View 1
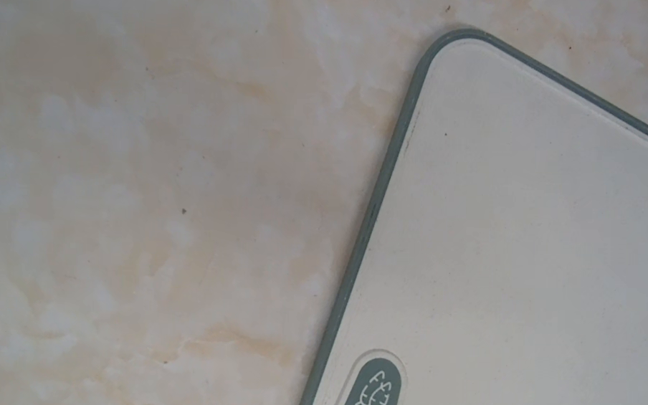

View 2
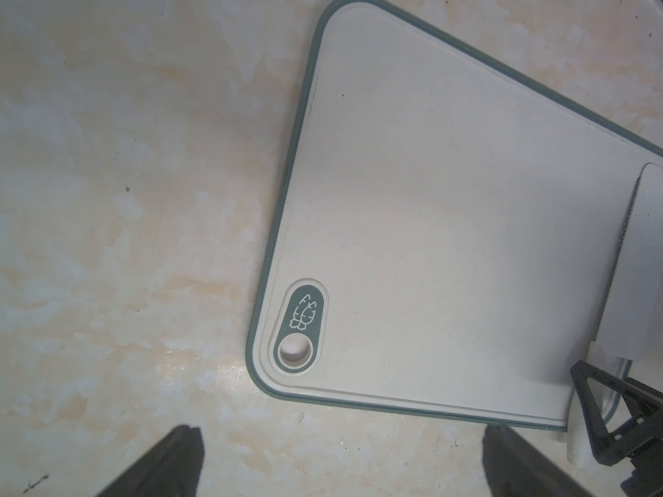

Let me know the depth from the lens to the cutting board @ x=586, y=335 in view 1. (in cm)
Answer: 29.4
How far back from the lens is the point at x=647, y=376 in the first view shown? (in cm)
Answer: 29.9
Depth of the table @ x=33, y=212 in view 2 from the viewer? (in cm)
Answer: 17.7
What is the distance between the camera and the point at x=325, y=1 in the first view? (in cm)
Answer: 30.0
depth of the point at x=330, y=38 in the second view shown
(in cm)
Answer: 21.0
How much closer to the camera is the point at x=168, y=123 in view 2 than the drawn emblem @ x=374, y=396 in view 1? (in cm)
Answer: 6.3
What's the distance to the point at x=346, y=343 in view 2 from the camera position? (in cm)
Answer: 23.7
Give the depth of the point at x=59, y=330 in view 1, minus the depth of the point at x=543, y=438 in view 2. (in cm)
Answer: -8.2
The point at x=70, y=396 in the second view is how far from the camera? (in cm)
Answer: 19.3
